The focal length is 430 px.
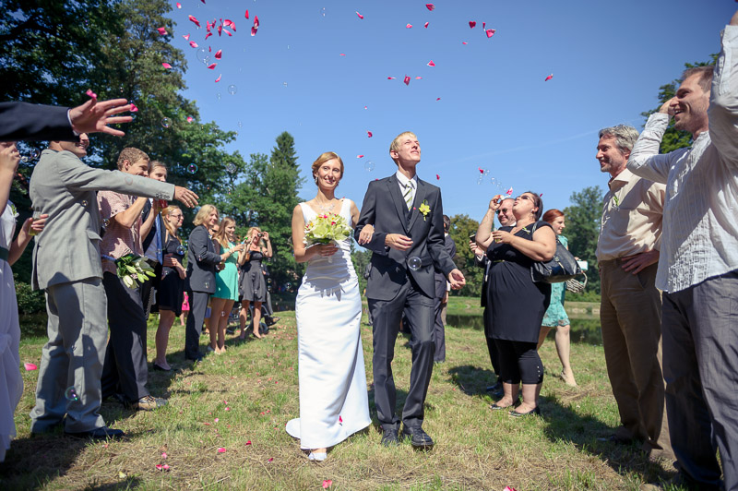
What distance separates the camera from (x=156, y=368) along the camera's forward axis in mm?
6961

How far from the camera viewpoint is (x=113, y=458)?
3.53 metres

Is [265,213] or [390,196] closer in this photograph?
[390,196]

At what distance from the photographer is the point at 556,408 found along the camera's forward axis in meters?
5.60

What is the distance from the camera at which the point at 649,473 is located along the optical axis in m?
3.46

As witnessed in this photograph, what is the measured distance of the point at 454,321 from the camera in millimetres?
25094

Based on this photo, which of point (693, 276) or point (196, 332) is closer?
point (693, 276)

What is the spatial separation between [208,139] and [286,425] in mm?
31721

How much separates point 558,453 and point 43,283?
4827 millimetres

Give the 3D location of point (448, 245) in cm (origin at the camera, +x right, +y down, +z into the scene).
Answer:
(156, -1, 844)

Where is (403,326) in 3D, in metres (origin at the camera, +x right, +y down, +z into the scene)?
(0.85, 1.99, 10.66)

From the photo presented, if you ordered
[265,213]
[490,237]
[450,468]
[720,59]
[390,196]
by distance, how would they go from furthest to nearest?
[265,213] > [490,237] > [390,196] > [450,468] > [720,59]

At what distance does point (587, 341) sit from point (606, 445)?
16.5 meters

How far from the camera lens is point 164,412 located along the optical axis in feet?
15.9

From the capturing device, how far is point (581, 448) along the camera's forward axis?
408cm

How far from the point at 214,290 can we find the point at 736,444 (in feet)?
24.8

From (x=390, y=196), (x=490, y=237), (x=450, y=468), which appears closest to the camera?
(x=450, y=468)

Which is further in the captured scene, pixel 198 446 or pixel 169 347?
pixel 169 347

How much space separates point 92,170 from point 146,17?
32919 millimetres

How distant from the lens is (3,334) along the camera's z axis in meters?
3.31

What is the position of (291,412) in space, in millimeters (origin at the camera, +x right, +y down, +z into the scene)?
(-896, 1938, 5027)

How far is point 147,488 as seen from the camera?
2996mm

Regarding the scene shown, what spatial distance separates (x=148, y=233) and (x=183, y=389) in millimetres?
2172
